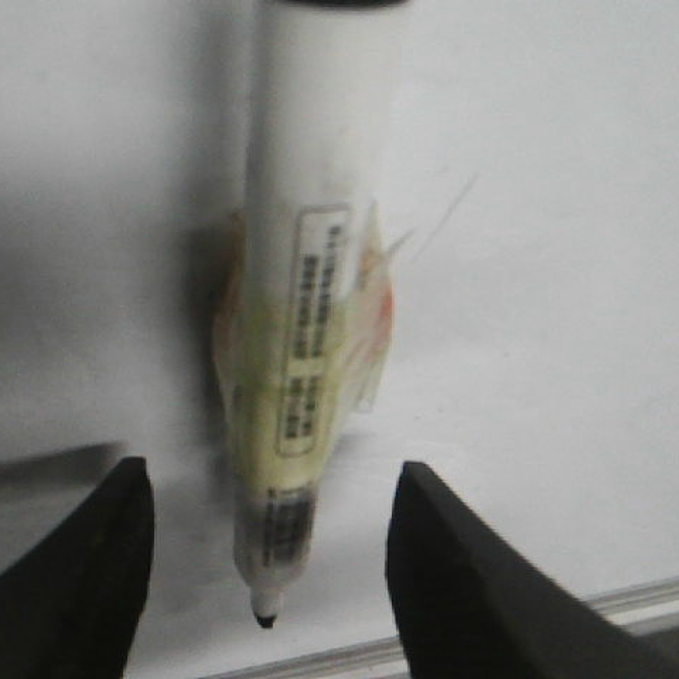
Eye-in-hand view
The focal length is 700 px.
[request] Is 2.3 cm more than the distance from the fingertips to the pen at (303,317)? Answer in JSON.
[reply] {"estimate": false}
